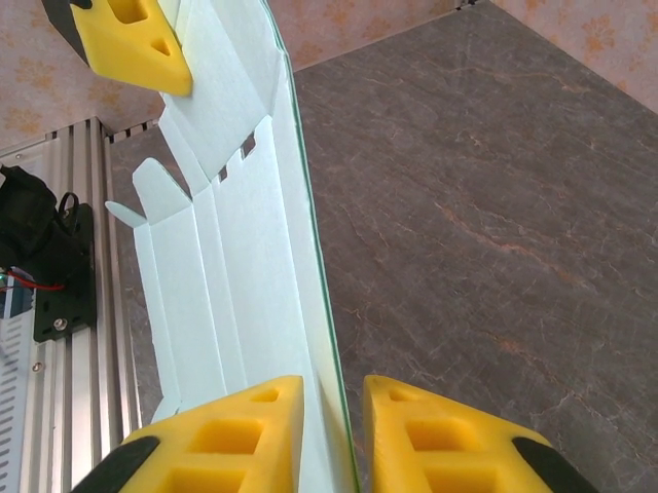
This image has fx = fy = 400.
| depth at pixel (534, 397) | 14.0 in |
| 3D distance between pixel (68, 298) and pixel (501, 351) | 19.3 in |
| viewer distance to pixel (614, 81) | 22.0 in |
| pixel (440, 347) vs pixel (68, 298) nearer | pixel (440, 347) |
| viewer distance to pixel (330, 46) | 29.9 in |
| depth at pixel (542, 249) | 17.1 in |
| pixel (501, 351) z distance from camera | 15.0 in |
